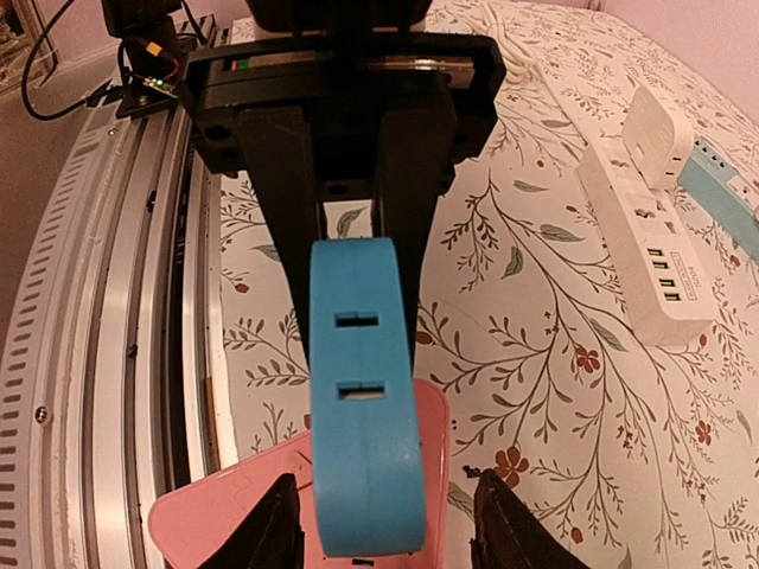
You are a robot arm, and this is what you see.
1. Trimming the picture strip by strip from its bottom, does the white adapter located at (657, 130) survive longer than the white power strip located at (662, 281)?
yes
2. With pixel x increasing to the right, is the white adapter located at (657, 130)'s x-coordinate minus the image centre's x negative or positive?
positive
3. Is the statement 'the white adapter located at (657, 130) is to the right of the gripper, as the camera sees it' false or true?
true
